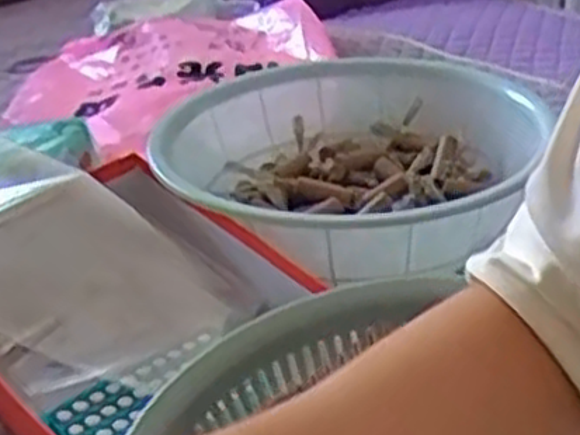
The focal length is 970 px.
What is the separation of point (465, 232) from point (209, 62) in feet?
1.735

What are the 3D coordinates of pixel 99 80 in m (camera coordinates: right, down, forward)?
(-0.223, -0.161, 1.198)

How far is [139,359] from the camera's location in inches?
25.83

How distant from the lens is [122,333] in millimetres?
768

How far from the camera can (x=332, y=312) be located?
561mm

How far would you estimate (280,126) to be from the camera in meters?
0.916

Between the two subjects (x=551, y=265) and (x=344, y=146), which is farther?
(x=344, y=146)

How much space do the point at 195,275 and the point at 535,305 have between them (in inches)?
19.58

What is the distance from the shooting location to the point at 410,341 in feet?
1.052

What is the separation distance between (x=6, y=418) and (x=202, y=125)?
0.288 metres

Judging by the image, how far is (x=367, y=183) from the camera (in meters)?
0.835

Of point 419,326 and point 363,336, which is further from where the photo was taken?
point 363,336

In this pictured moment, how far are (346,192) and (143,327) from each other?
197 millimetres

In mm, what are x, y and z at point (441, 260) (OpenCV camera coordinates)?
(112, 32, 711)

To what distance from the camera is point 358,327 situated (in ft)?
1.853

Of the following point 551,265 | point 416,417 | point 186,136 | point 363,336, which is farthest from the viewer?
point 186,136

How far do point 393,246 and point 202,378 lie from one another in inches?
8.29

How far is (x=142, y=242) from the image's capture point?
777 millimetres

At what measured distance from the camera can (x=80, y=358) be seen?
2.448 ft

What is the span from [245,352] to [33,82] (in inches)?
32.32

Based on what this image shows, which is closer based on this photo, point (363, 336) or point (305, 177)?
point (363, 336)

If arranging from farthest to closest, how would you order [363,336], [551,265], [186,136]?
1. [186,136]
2. [363,336]
3. [551,265]

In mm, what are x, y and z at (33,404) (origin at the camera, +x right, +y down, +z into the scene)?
(-172, 127, 678)
